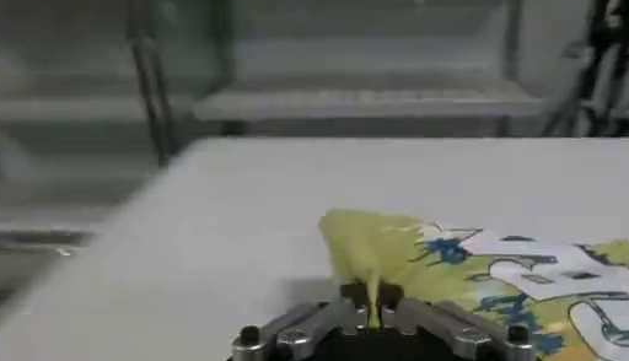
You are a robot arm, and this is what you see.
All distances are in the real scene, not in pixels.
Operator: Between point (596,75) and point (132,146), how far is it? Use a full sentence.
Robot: Between point (132,146) and point (596,75), the distance is 1.48 m.
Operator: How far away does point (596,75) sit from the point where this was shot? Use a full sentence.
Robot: The depth of point (596,75) is 1.11 m.
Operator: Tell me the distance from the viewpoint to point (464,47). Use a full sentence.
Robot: In camera coordinates, point (464,47) has a depth of 1.25 m.
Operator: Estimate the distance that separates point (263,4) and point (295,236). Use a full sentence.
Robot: The Euclidean distance from point (263,4) to point (295,236) measures 1.10 m.
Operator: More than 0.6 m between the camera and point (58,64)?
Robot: yes
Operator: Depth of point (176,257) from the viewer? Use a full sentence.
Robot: Point (176,257) appears at a camera distance of 0.35 m.
